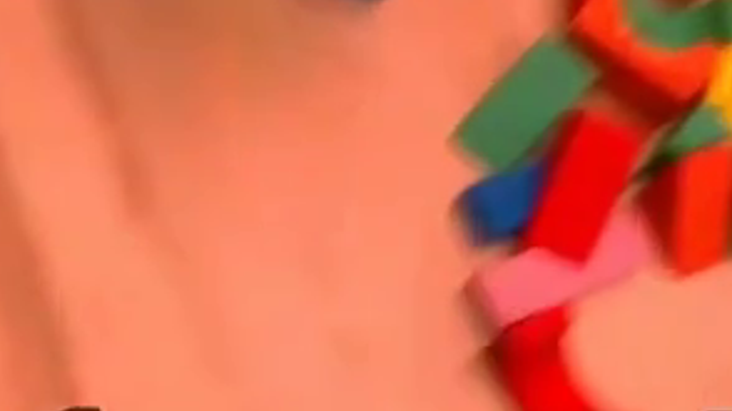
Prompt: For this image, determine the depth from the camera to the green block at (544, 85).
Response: Approximately 346 mm.

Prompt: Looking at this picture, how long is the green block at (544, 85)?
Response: Somewhere around 61 mm.

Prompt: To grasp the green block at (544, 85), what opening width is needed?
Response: Somewhere near 29 mm.

